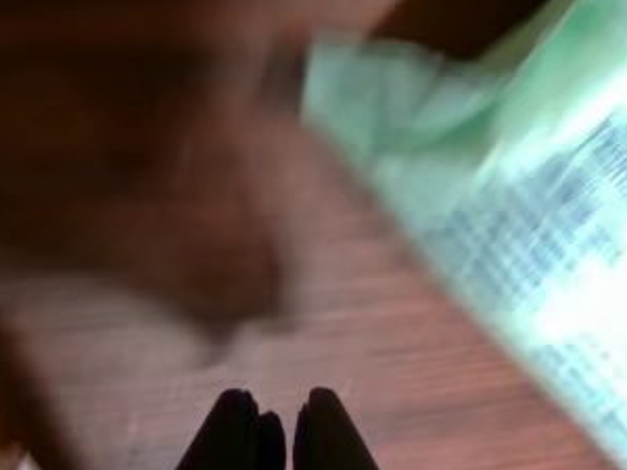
If I'm looking through this camera, how far away is the point at (7, 439)?
0.100 m.
Which is the more faraway one, the point at (540, 283) or the point at (289, 266)?
The point at (289, 266).
What's farther from the viewpoint: the point at (364, 391) or the point at (602, 329)?
The point at (364, 391).
